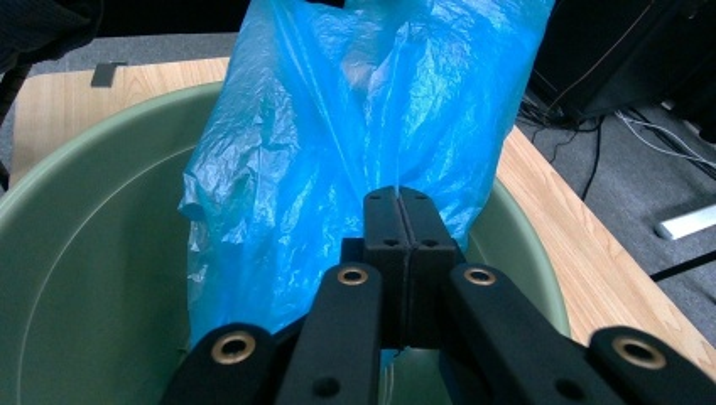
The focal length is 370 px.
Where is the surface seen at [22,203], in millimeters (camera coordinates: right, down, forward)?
(-121, 0, 132)

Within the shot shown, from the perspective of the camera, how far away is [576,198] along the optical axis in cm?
46.8

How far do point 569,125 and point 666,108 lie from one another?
684 mm

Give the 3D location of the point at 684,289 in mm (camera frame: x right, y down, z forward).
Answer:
(1068, 285, 1190)

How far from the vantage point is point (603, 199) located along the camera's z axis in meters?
1.37

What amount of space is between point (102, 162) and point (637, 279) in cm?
50.4

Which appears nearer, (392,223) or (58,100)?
(392,223)

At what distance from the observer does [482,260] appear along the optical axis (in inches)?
7.36

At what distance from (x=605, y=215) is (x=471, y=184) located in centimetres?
147.7

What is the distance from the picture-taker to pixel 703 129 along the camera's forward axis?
173.6cm

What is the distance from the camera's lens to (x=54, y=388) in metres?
0.14

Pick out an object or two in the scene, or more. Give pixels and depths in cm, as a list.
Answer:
- bag (355, 110): 13.1 cm
- bin (85, 253): 16.3 cm

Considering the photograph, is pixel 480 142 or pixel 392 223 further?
pixel 480 142

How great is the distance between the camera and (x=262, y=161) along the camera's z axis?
0.397 ft

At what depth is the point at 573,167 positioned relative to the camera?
144.9 centimetres

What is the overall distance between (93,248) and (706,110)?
2.37 m

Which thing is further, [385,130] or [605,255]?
[605,255]

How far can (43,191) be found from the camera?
0.456 feet
